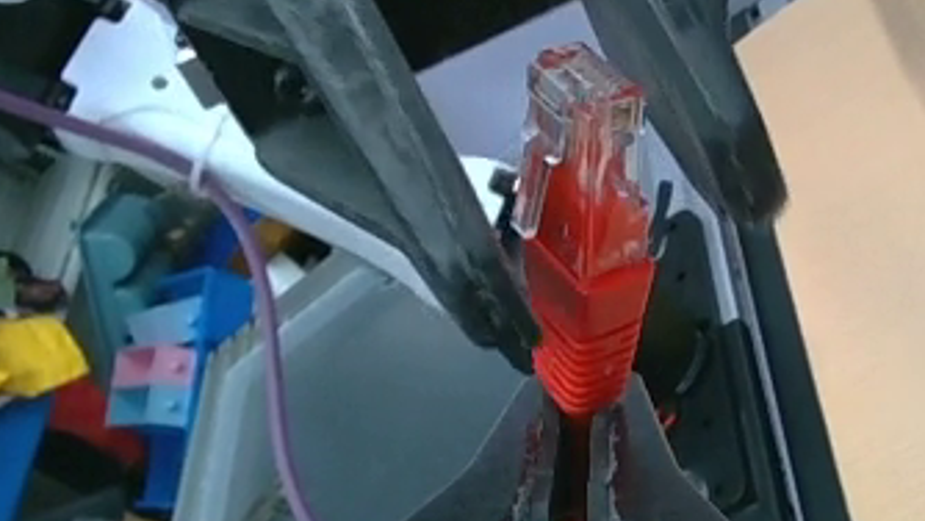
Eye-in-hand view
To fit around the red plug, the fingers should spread 1.4 cm.
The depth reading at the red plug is 11.0 cm.
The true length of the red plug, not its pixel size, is 4.0 cm.
